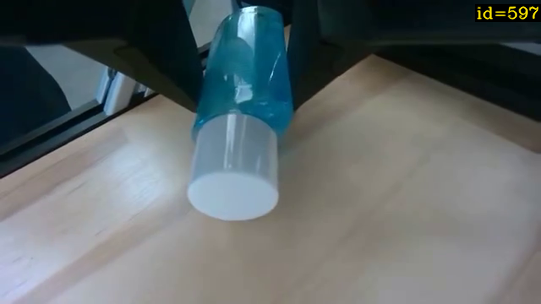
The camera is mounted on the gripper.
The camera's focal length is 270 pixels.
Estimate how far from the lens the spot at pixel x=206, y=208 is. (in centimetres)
7
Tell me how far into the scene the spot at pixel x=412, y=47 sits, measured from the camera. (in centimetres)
11
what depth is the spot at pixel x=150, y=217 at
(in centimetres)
8
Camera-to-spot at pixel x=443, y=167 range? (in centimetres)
7
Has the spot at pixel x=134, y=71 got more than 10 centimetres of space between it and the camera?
no
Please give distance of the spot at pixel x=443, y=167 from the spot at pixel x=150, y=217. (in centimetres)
8
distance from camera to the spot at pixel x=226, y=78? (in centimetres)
8
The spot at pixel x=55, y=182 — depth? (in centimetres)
9
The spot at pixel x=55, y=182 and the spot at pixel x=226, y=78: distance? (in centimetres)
7
